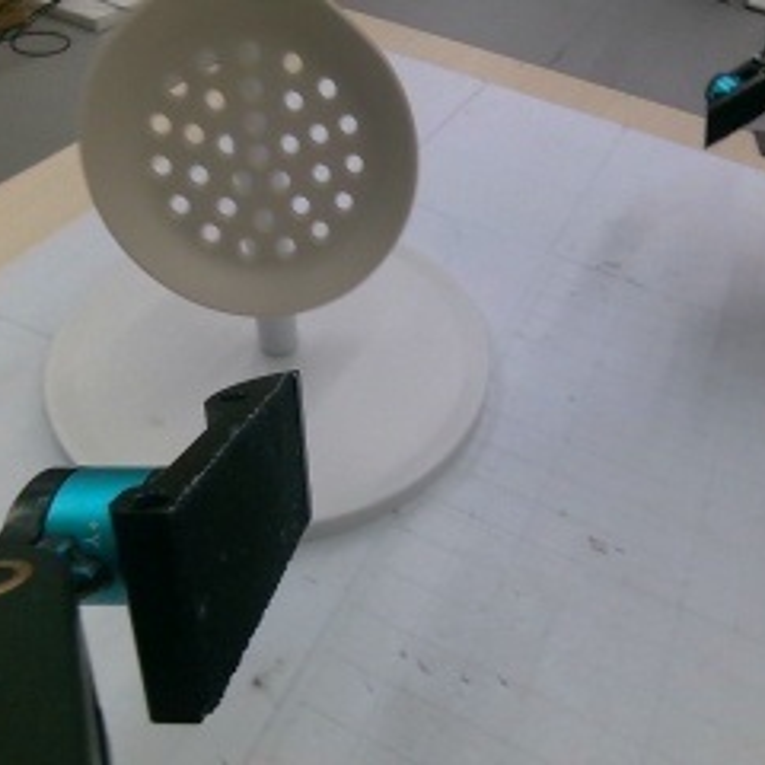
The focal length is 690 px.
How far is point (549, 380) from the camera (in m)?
0.37
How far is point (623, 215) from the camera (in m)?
0.48
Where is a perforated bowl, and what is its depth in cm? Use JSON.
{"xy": [250, 129], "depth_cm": 23.2}
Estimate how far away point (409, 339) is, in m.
0.35
